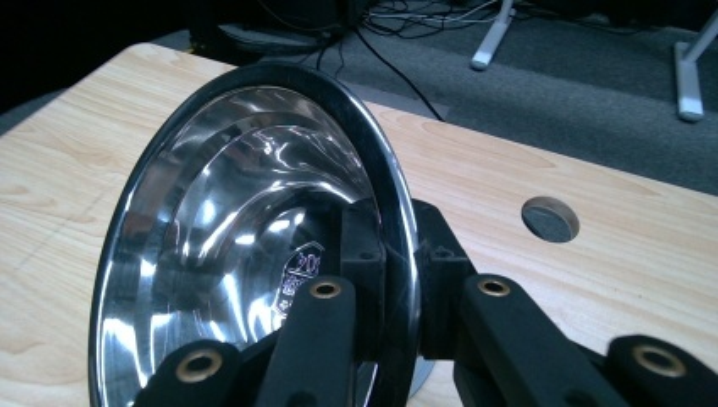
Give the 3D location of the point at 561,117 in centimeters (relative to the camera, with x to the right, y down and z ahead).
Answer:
(75.9, -32.3, 136.1)

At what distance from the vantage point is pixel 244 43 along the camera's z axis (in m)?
1.541

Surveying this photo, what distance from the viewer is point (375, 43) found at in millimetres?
1659

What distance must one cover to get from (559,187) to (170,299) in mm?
336

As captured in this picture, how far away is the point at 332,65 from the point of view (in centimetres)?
156.5

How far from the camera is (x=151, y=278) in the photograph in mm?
159

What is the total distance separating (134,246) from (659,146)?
63.76 inches

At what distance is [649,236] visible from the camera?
31.5 centimetres

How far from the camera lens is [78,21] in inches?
42.94

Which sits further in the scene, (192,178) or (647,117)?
(647,117)

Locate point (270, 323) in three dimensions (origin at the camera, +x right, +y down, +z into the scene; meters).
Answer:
(-0.036, 0.049, 0.152)

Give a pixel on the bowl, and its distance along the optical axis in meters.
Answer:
(254, 255), 0.162 meters

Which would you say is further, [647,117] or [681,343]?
[647,117]

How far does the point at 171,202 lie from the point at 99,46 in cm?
135.2

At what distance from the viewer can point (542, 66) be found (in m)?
1.548

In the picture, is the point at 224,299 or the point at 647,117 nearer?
the point at 224,299

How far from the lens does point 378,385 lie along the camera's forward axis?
0.076m

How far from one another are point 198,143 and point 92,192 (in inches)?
10.32
